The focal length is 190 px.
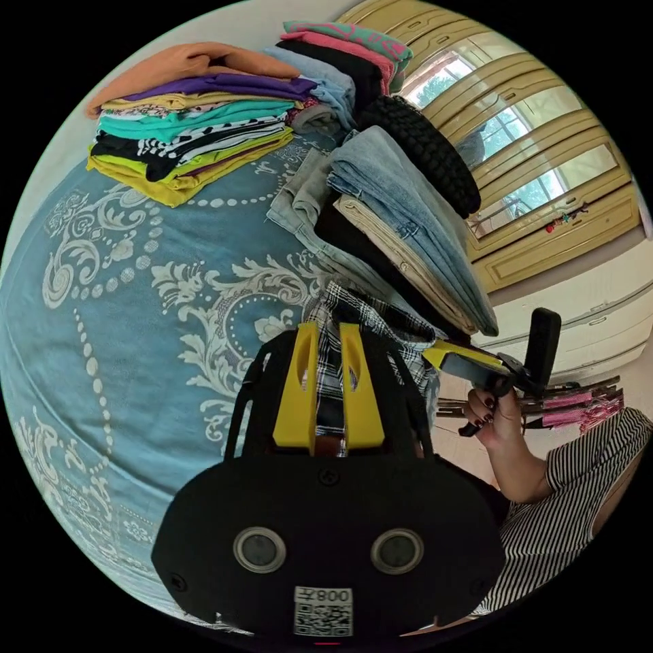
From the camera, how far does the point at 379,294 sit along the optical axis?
261mm
